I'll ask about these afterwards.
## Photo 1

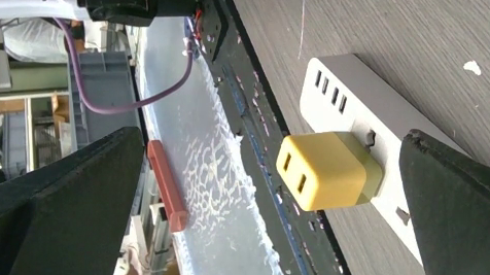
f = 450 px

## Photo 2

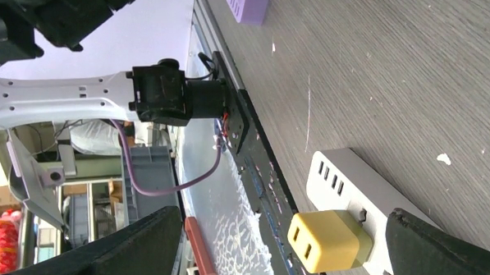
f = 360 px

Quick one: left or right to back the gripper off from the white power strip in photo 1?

left

